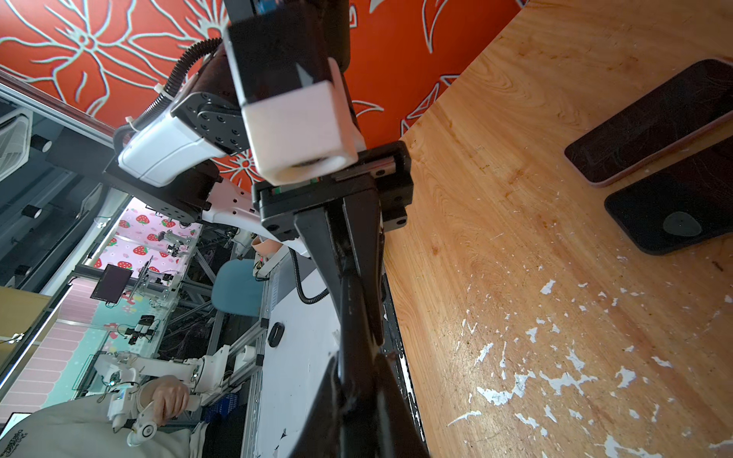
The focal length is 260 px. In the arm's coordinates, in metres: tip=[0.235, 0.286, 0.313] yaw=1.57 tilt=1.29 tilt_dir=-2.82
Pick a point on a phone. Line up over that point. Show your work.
Phone: pixel (650, 123)
Spot straight below the gripper: (575, 412)
Gap right in the image ≈ 0.191 m
Gap up in the image ≈ 0.242 m
Image right, in the arm's axes = (cos(yaw), sin(yaw)) = (cos(1.57), sin(1.57)) = (0.001, 1.000)
Image up, in the arm's axes = (-sin(yaw), cos(yaw)) = (-1.000, 0.001)
Move = gap right · image right + gap up · image up = 0.191 · (0.001, 1.000) + 0.242 · (-1.000, 0.001) = (-0.242, 0.191) m
Goal = tip + move = (0.235, 0.286) + (-0.242, 0.191) = (-0.007, 0.477) m
Length of the move = √((-0.242)² + 0.191²) = 0.308 m
Already lined up (within 0.02 m)? 0.308 ≥ 0.02, so no
